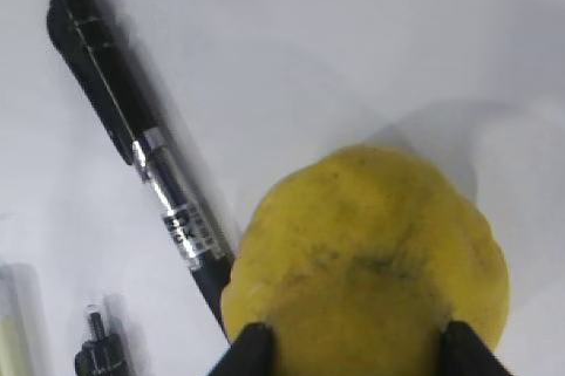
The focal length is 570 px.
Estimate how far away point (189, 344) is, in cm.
18.8
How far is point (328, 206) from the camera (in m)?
0.121
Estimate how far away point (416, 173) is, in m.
0.130
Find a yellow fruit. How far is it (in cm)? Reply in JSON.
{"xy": [363, 252], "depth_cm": 11.4}
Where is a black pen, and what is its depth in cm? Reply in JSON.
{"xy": [80, 34], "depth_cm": 16.2}
